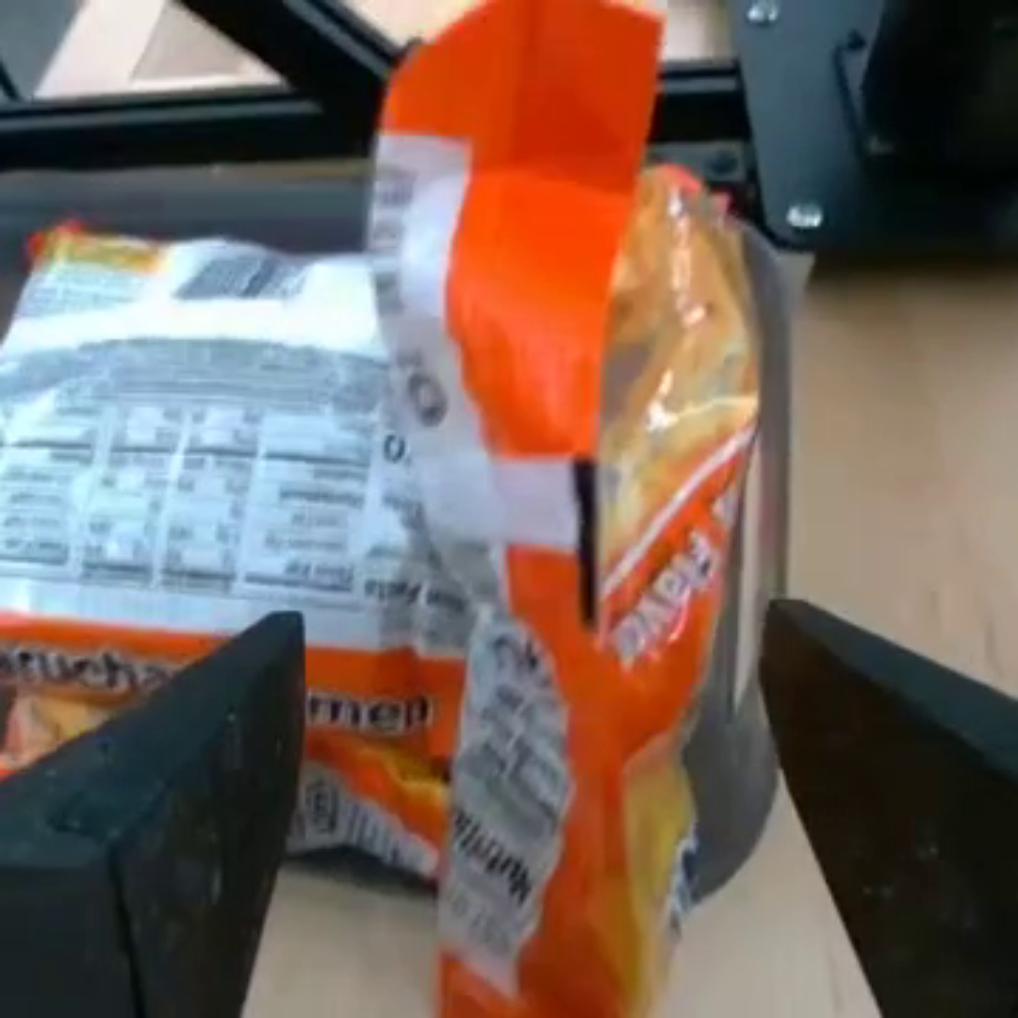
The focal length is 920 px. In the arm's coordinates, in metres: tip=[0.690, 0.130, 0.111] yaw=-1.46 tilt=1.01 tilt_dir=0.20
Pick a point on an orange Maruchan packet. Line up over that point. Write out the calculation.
Orange Maruchan packet: pixel (558, 264)
Going straight down, the gripper lands at: (526, 668)
Offset right in the picture ≈ 0.007 m
Offset up in the picture ≈ 0.023 m
Picture right, in the arm's axes = (cos(yaw), sin(yaw)) = (cos(-1.46), sin(-1.46)) = (0.111, -0.994)
Picture up, in the arm's axes = (-sin(yaw), cos(yaw)) = (0.994, 0.111)
Move = offset right · picture right + offset up · picture up = 0.007 · (0.111, -0.994) + 0.023 · (0.994, 0.111) = (0.024, -0.004) m
Goal = tip + move = (0.690, 0.130) + (0.024, -0.004) = (0.714, 0.126) m
Length of the move = √(0.024² + (-0.004)²) = 0.024 m
Already lined up (within 0.02 m)? 0.024 ≥ 0.02, so no
